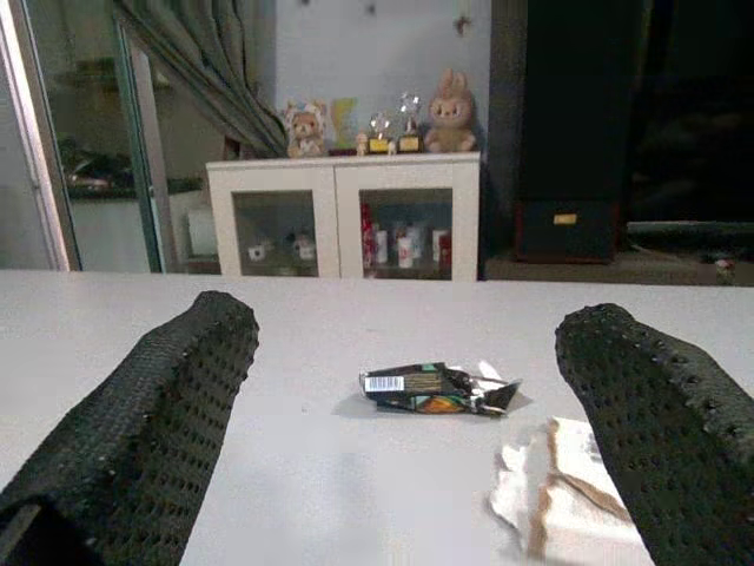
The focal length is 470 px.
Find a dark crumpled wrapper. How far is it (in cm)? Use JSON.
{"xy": [436, 389], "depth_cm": 35.1}
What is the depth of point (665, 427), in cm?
7.1
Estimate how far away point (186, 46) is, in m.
1.369
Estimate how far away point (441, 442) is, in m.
0.316
